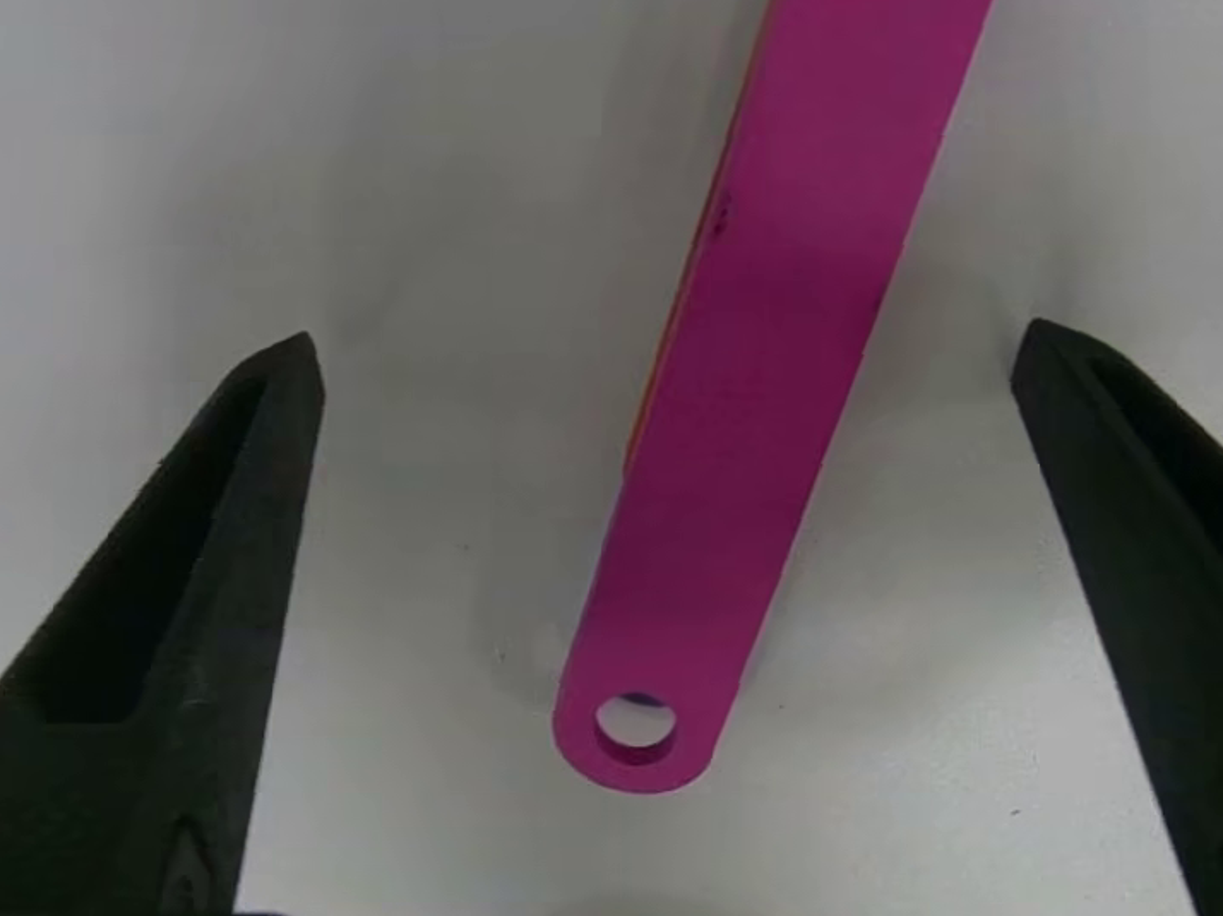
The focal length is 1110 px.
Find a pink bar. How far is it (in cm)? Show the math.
Pixel: (781, 322)
Edges: (693, 247), (878, 313)
Apparent span = √((878 - 693)² + (313 - 247)²) = 196 px
Physical span ≈ 2.1 cm
Distance = focal length × physical span / apparent span = 1110 × 2.1 / 196 = 11.9 cm
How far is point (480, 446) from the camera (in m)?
0.134
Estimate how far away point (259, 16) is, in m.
0.122
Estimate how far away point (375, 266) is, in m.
0.129
